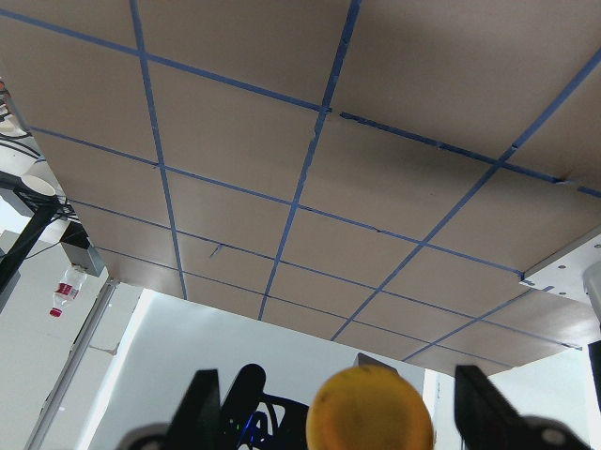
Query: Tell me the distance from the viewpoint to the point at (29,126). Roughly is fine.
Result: Somewhere near 75 centimeters.
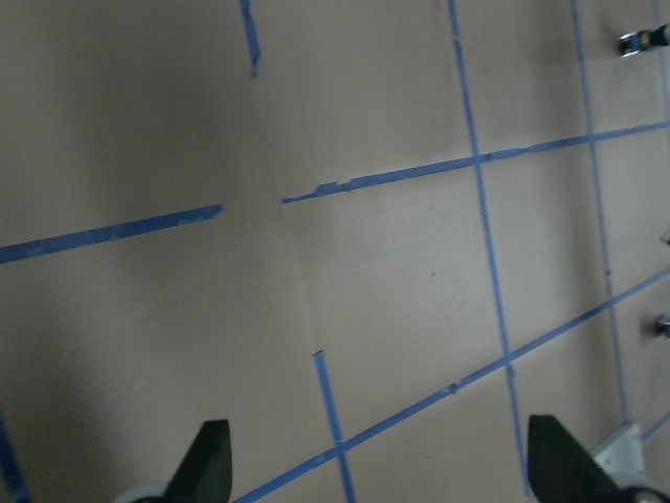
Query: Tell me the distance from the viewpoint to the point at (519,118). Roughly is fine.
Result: Somewhere near 59 centimeters.
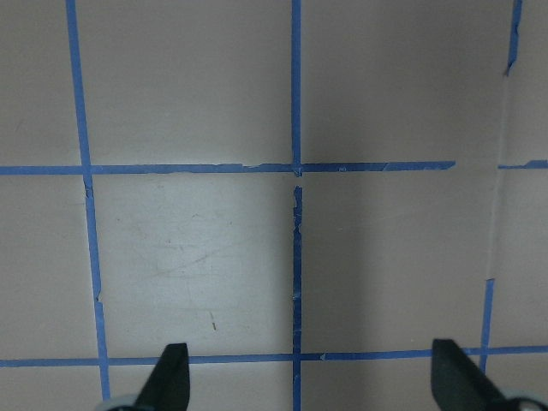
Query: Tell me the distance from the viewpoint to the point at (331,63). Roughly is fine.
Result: Somewhere near 44 centimeters.
